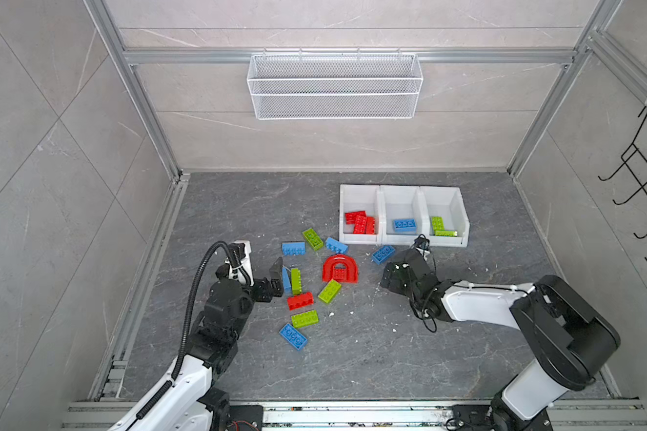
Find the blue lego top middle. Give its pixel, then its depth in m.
(332, 244), 1.010 m
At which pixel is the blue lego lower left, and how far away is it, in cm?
(297, 340), 84.9 cm
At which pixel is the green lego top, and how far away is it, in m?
(313, 239), 1.036 m
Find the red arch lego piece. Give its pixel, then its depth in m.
(342, 268), 0.980 m
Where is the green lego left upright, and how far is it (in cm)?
(295, 274), 95.6 cm
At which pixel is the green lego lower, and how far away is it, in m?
(303, 319), 0.891 m
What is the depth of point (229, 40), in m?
0.92
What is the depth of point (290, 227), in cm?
108.2
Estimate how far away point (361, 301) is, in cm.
93.2
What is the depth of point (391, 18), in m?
0.87
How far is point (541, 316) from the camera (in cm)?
47.7
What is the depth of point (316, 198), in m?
1.16
